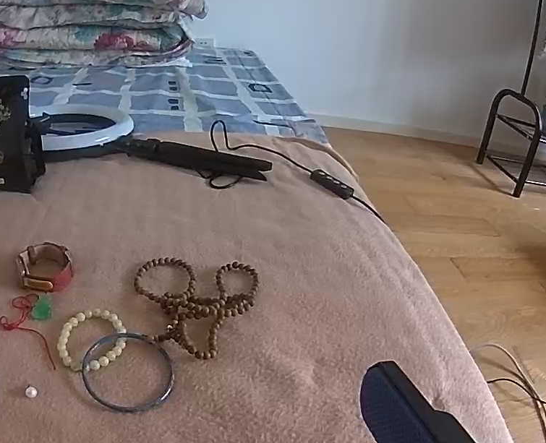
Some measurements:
measured distance the folded quilt at pixel <83, 12> to the watch at pixel <43, 267>: 1.00 m.
the watch at pixel <43, 267> compared to the spot at pixel <365, 291>, nearer: The watch at pixel <43, 267>.
distance camera to the loose pearl at pixel <30, 392>: 0.27 m.
viewer distance to the folded quilt at pixel <83, 12>: 1.09 m.
the spot at pixel <60, 413> distance to camera: 0.26 m.
closer to viewer the spot at pixel <353, 225> vs the spot at pixel <227, 49>: The spot at pixel <353, 225>.
